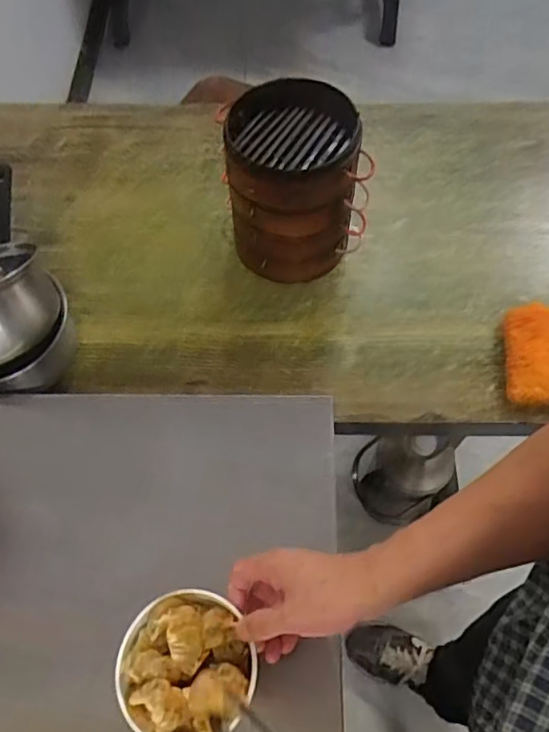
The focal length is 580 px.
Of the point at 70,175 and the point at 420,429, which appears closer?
the point at 420,429

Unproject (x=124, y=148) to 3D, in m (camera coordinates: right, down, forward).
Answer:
(-0.259, -0.373, 1.001)

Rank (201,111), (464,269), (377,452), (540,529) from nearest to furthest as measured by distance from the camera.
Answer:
(540,529), (464,269), (201,111), (377,452)

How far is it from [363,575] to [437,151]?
0.802 m

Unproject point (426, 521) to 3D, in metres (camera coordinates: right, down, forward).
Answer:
(0.119, 0.121, 0.455)

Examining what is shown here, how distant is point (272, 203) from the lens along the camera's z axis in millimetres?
702

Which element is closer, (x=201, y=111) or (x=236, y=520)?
(x=236, y=520)

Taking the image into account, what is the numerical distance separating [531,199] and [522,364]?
0.339 metres

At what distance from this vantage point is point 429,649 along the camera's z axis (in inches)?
46.83

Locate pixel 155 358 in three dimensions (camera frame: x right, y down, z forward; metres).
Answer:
(-0.161, -0.010, 0.785)

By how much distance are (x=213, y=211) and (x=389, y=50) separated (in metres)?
1.613

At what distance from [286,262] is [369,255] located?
5.51 inches

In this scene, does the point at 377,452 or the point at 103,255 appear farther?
the point at 377,452

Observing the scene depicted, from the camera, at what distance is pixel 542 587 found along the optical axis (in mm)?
509

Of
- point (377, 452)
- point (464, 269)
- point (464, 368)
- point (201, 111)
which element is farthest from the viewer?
point (377, 452)

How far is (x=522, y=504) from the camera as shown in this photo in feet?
1.402

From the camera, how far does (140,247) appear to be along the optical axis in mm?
874

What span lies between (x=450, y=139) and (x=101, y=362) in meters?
0.712

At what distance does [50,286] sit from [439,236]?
576 millimetres

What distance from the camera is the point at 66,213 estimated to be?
91.9cm

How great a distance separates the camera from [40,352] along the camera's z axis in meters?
0.708

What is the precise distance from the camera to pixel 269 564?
504 millimetres

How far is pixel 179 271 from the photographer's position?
0.866 m
